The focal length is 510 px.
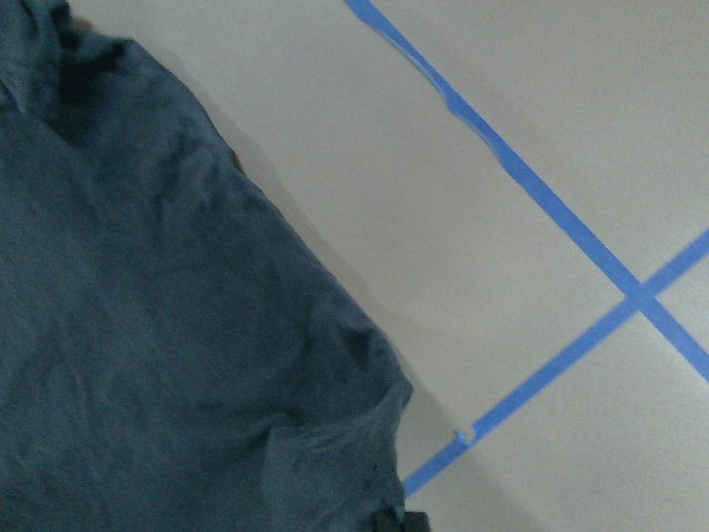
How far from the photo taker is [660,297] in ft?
0.893

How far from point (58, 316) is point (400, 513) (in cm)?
23.3

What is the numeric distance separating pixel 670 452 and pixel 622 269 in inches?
4.33

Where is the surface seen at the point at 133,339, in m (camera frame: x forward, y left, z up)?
(0.290, 0.126, -0.043)

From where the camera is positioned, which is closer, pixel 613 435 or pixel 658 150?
pixel 658 150

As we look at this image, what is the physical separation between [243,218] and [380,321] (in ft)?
0.320

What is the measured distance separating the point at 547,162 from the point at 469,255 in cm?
6.3

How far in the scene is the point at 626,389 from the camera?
284 millimetres

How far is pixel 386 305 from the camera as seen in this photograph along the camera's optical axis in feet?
0.963

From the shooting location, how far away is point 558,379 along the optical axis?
0.944ft

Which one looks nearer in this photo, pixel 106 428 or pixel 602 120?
pixel 602 120

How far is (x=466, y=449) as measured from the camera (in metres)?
0.303

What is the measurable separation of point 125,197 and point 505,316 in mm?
222

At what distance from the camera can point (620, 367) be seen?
0.924ft

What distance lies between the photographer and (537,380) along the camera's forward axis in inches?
11.40

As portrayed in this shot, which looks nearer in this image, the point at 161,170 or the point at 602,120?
the point at 602,120

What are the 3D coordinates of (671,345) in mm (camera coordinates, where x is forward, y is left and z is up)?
(276, -170, -44)

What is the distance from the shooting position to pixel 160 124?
28.3 cm

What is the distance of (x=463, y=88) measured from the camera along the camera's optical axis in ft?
0.873

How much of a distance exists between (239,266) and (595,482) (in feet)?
0.786

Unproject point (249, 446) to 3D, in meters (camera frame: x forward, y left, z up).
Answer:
(0.285, 0.059, -0.101)
